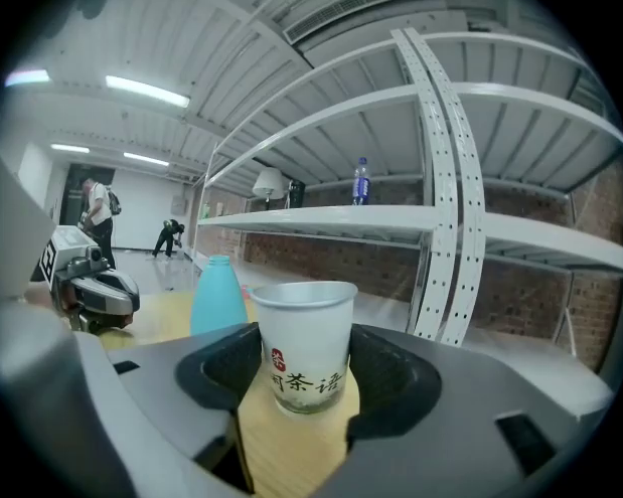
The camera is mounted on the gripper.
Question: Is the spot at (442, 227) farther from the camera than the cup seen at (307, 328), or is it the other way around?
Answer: the spot at (442, 227)

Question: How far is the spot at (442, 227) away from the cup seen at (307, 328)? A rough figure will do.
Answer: roughly 35 cm

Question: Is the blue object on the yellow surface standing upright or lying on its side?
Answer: Standing upright

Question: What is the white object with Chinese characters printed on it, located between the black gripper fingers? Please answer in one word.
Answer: Cup

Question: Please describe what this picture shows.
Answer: A robotic gripper is positioned around a white cup with Chinese characters on a yellow surface, beside a light blue bottle-shaped object, with white metal shelving and two people in the background.

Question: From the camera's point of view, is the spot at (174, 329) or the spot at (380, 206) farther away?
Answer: the spot at (380, 206)

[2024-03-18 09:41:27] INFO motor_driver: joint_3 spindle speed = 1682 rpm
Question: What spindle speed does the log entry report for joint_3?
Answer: 1682 rpm

